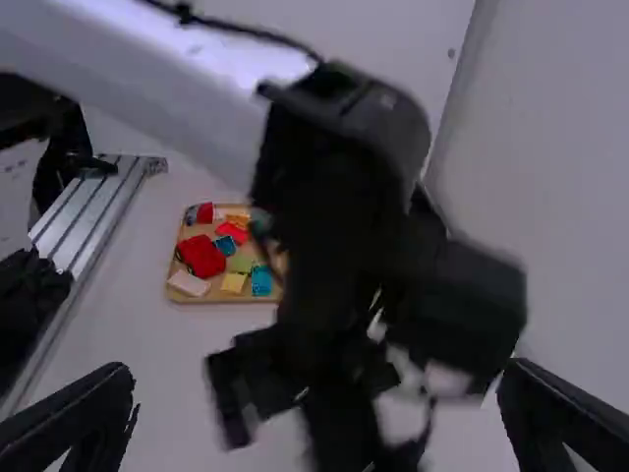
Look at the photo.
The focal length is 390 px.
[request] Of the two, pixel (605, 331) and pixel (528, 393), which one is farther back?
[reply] pixel (605, 331)
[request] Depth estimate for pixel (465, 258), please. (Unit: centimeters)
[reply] 19.1
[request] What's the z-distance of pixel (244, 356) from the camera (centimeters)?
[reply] 26.8
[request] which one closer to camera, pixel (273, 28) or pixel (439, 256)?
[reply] pixel (439, 256)
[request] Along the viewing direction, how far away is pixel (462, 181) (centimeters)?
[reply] 81.6
